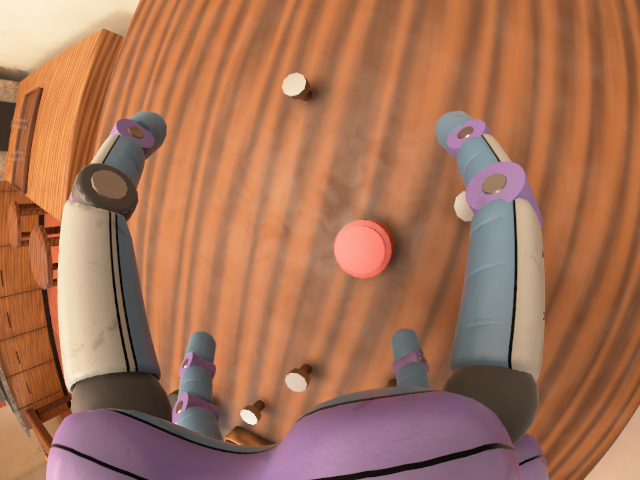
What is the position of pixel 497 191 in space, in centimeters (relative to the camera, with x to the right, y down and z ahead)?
(5.2, -1.4, 7.5)

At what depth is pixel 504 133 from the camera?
22.9 cm

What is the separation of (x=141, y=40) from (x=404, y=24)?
45.2 cm

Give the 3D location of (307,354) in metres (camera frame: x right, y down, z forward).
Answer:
(-0.014, 0.132, 0.320)

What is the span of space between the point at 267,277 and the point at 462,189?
22.6 centimetres

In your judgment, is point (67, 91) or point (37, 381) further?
point (37, 381)

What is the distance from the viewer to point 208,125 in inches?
13.17

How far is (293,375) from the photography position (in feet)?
0.956

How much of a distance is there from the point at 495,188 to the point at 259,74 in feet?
1.040

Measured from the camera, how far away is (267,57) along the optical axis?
0.299 m

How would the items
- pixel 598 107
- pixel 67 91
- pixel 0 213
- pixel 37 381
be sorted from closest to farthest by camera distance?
pixel 598 107 → pixel 67 91 → pixel 0 213 → pixel 37 381

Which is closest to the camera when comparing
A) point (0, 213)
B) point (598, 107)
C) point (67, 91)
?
point (598, 107)

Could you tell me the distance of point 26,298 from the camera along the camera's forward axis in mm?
2022

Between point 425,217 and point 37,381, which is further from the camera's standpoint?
point 37,381

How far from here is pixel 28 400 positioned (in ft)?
6.369

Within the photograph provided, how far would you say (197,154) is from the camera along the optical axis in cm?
34.4

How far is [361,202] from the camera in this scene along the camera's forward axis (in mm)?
283

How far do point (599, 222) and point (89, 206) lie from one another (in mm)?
371

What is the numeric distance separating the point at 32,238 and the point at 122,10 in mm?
1206

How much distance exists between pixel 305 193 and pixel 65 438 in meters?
0.287

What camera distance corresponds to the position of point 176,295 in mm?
381

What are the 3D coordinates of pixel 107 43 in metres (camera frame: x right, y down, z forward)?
(-0.869, -0.803, 0.784)

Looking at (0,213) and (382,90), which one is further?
(0,213)
